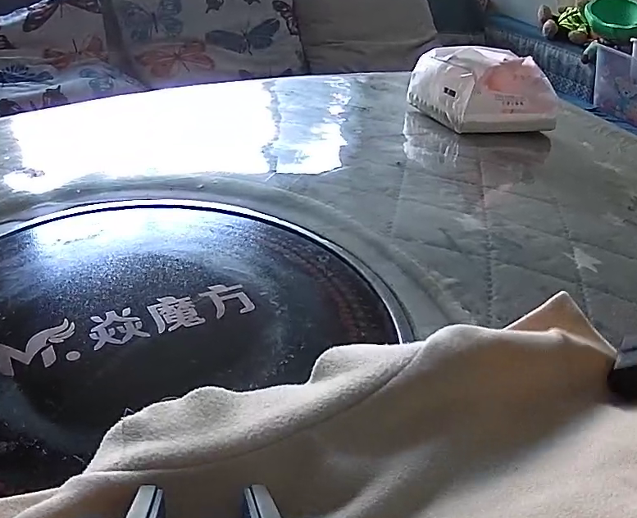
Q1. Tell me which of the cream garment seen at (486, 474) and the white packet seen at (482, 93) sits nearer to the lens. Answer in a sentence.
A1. Between the white packet seen at (482, 93) and the cream garment seen at (486, 474), the nearer to the camera turns out to be the cream garment.

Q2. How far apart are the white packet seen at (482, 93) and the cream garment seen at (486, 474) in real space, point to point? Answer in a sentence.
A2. The straight-line distance between the white packet seen at (482, 93) and the cream garment seen at (486, 474) is 39.4 cm.

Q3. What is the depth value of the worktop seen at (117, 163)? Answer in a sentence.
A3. The distance between the lens and the worktop seen at (117, 163) is 38.8 cm.

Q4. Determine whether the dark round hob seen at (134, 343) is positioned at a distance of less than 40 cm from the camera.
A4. Yes.

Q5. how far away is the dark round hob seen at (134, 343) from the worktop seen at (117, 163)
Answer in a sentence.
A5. The dark round hob seen at (134, 343) lies at a distance from the worktop seen at (117, 163) of about 19.2 cm.

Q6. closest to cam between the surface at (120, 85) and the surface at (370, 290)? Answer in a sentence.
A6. For the surface at (120, 85) versus the surface at (370, 290), closer to the camera is the surface at (370, 290).

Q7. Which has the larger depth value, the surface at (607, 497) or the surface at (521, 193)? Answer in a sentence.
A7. Checking the surface at (607, 497) against the surface at (521, 193), the farther from the camera turns out to be the surface at (521, 193).

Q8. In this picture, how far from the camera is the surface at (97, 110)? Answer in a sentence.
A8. The z-distance from the camera to the surface at (97, 110) is 48.8 cm.

